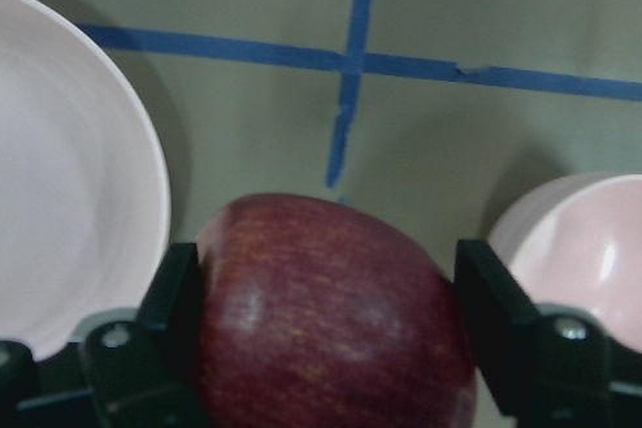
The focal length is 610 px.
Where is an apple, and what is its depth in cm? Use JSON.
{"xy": [333, 333], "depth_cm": 12.1}
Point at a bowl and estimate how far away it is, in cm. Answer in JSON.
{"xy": [13, 197], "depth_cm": 26.9}
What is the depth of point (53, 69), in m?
0.254
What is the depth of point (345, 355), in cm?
11.9
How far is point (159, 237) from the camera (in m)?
0.259
